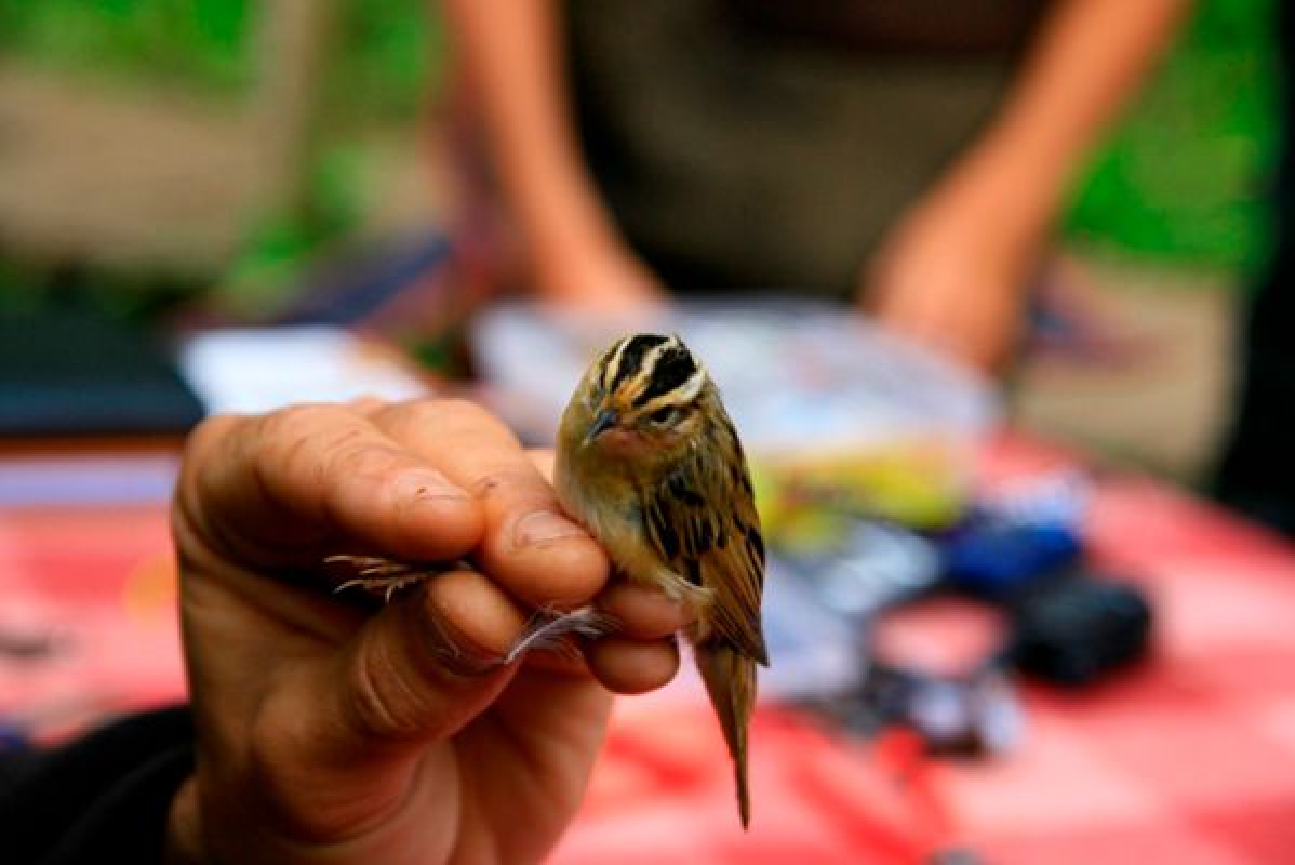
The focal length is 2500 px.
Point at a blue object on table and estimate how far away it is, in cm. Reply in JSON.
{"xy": [1006, 554], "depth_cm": 129.2}
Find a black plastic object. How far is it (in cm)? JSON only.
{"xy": [1077, 628], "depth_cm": 116.9}
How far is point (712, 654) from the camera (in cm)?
76.7
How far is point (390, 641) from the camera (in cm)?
72.3
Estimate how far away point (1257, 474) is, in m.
1.72
